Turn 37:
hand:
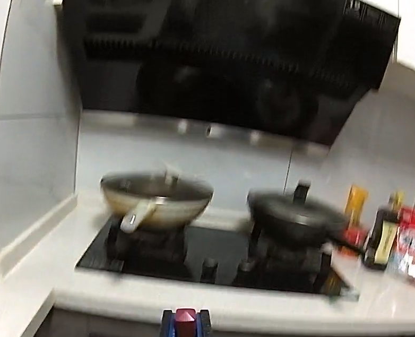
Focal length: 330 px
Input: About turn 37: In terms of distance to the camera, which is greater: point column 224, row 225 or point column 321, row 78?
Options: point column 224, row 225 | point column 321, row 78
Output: point column 224, row 225
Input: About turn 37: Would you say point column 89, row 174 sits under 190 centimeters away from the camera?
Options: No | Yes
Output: Yes
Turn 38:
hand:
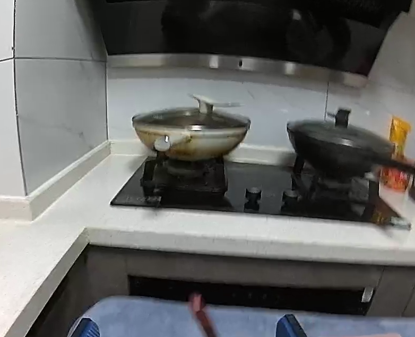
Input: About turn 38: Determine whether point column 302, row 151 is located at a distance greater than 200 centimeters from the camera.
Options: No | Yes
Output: No
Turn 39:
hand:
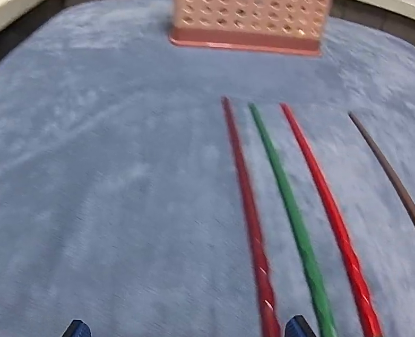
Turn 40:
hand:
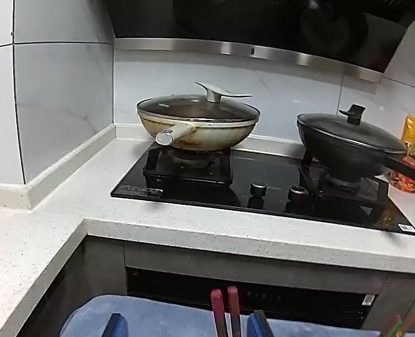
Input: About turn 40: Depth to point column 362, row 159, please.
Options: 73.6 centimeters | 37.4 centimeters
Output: 73.6 centimeters
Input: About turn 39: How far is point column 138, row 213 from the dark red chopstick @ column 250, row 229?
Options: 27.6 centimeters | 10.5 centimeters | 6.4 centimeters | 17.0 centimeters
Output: 6.4 centimeters
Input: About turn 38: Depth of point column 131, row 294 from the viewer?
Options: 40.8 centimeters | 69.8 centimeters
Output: 69.8 centimeters
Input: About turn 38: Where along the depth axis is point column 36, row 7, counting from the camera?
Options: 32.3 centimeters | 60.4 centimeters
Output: 60.4 centimeters
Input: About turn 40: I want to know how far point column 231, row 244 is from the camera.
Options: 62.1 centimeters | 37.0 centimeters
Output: 62.1 centimeters
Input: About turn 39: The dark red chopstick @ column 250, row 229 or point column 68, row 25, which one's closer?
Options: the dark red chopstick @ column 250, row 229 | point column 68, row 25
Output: the dark red chopstick @ column 250, row 229
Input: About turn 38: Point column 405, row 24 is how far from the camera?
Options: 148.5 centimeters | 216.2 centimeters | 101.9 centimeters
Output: 101.9 centimeters
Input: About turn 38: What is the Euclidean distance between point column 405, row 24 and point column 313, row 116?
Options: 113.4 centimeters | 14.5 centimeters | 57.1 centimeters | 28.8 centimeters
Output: 57.1 centimeters
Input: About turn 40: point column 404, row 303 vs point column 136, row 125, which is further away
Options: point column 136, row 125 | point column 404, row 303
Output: point column 136, row 125
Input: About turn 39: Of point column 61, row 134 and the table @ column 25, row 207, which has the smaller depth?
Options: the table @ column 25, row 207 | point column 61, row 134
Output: the table @ column 25, row 207
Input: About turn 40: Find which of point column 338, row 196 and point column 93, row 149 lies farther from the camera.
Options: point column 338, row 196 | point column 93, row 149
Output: point column 93, row 149
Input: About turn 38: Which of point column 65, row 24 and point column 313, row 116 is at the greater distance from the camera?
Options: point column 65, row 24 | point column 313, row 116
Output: point column 313, row 116
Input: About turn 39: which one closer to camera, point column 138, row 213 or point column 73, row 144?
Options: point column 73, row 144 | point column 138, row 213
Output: point column 138, row 213
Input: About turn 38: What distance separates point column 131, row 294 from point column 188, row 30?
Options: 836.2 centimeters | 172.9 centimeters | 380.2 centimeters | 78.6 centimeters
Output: 78.6 centimeters
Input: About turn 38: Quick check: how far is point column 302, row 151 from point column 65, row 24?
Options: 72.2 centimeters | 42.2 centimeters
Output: 72.2 centimeters
